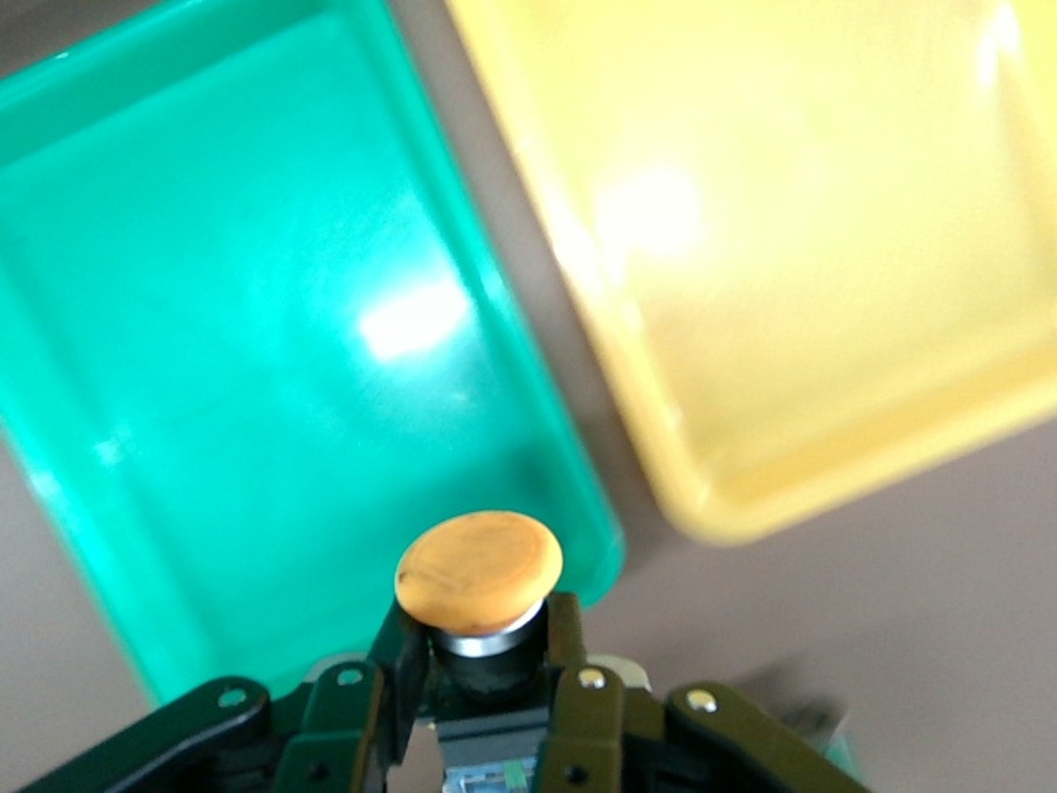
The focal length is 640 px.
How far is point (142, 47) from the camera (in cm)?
29.0
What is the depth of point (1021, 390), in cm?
31.3
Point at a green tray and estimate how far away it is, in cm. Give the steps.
Position in the image: (273, 370)
Opposite edges: (21, 461), (489, 253)
Apparent size = √((489 - 21)² + (461 - 253)²) = 512 px
Actual size ≈ 25.1 cm
Depth = focal length × actual size / apparent size = 640 × 25.1 / 512 = 31.4 cm
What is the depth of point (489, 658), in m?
0.133
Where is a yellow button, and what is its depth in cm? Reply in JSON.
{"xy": [479, 569], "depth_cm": 14.7}
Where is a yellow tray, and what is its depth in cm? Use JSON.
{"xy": [795, 199], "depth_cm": 31.3}
